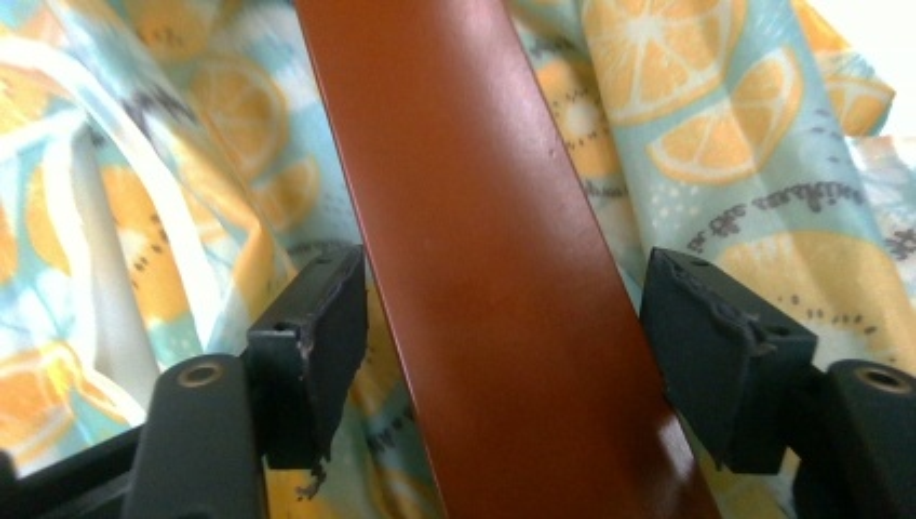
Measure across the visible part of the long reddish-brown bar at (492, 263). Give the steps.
True size ≈ 4.2 cm
Edge pixels: (385, 308), (594, 221)
Size in pixels = √((594 − 385)² + (308 − 221)²) = 226 px
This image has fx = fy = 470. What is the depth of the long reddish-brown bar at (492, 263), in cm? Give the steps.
Depth = focal length × true size ÷ size in pixels = 470 × 4.2 ÷ 226 = 8.7 cm
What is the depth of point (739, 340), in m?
0.06
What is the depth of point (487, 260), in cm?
8.5
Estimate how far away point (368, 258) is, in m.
0.09
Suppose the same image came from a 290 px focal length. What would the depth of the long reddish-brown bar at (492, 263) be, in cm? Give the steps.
Depth = focal length × true size ÷ size in pixels = 290 × 4.2 ÷ 226 = 5.4 cm
